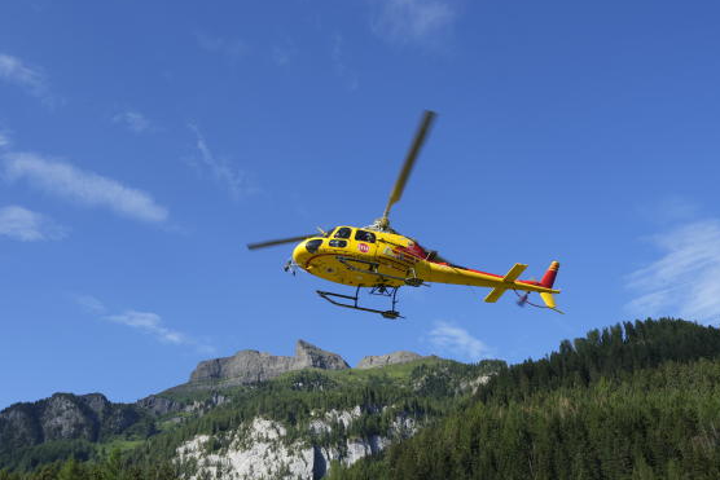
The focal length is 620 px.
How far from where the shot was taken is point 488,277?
35.0 meters

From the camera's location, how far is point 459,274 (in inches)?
1334

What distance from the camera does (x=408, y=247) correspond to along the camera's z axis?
30.6 meters

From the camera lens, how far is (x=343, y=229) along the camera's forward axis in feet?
95.5

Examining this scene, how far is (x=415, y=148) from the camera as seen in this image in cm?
2296

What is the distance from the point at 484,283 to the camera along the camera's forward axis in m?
35.2

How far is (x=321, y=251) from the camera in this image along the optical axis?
2848 centimetres

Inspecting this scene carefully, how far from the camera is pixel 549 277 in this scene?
39152mm

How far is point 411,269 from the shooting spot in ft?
102
